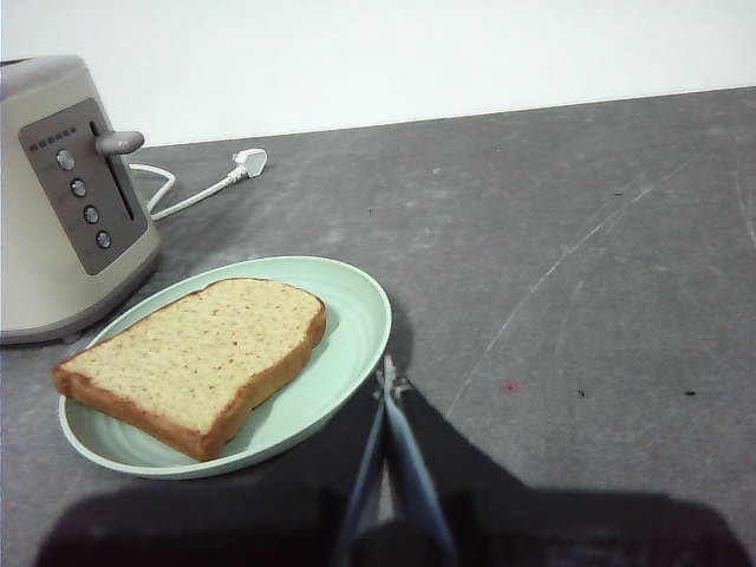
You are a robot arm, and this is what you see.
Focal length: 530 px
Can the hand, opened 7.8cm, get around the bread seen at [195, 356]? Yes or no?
no
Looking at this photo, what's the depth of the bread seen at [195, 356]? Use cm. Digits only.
31.4
